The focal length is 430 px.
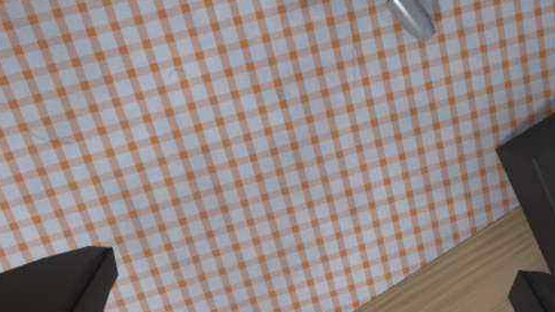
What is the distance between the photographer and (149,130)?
166 mm

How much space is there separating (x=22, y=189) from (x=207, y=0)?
10.0 cm

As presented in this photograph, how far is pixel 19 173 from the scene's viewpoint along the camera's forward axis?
164 millimetres

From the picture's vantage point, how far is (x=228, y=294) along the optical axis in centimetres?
18.2

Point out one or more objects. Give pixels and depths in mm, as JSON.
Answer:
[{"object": "plug", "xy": [406, 7], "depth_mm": 159}]

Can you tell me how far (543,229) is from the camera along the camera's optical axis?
7.11 inches

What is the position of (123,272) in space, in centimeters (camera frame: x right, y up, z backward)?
(-6.3, -4.8, -17.5)

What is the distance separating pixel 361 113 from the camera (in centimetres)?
17.5

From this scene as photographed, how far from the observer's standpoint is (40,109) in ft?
0.528

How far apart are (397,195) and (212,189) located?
0.079 meters

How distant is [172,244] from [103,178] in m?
0.038

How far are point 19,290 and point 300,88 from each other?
122 millimetres

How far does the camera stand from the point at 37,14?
155 millimetres

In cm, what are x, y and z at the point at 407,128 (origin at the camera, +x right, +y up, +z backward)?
(5.5, 1.2, -17.8)

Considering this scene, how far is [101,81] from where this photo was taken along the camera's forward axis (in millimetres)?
161
